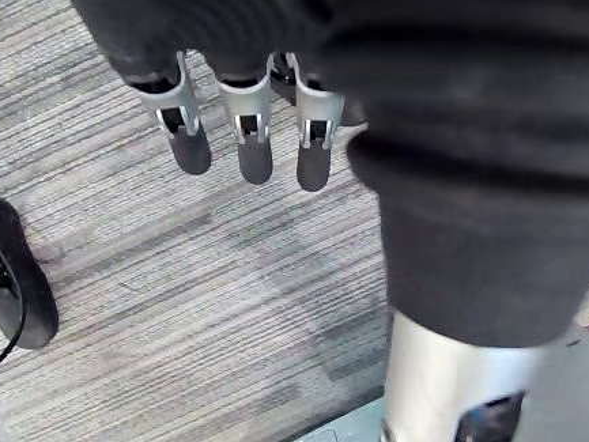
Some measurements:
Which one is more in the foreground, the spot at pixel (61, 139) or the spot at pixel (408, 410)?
The spot at pixel (408, 410)
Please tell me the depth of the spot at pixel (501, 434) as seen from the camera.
6.9 centimetres
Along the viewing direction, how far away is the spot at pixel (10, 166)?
47.2 centimetres
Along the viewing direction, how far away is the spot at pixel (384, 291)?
53.6 centimetres
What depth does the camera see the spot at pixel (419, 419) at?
6.8 centimetres
